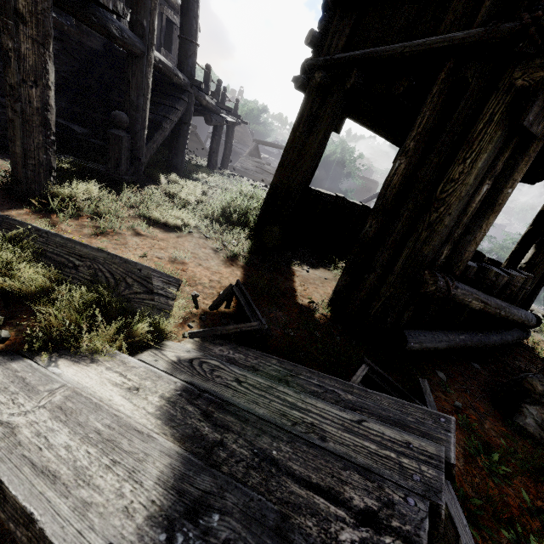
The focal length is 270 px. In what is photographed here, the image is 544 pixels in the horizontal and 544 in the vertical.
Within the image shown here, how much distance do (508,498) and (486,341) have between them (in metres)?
2.27

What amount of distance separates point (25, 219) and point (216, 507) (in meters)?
3.63

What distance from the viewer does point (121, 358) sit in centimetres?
162

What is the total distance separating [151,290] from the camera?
2.09m

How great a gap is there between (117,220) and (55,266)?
1763 mm

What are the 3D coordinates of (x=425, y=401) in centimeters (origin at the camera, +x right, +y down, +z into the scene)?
(118, 100, 209)

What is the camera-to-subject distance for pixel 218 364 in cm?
172

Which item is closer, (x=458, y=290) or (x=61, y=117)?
(x=458, y=290)

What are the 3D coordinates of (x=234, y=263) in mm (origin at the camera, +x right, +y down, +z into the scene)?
(-526, -112, 3779)

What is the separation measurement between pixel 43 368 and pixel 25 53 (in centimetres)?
342

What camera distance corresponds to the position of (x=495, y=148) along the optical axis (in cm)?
231

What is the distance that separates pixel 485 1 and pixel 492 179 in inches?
62.1

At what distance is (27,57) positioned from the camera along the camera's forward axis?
2.86 m

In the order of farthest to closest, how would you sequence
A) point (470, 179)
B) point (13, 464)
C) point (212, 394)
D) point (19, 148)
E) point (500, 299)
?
point (500, 299) → point (19, 148) → point (470, 179) → point (212, 394) → point (13, 464)

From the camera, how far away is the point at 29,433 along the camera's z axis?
0.93 meters

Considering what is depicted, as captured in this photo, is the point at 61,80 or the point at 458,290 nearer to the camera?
the point at 458,290

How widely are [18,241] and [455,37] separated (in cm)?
426

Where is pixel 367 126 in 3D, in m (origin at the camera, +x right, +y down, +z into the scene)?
(1.97, -3.00, 5.59)

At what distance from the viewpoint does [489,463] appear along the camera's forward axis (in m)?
2.00

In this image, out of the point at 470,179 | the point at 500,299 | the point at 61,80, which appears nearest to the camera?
the point at 470,179

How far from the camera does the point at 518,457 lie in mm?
2207

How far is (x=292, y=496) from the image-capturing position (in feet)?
2.65

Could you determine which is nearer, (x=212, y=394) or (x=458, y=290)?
(x=212, y=394)
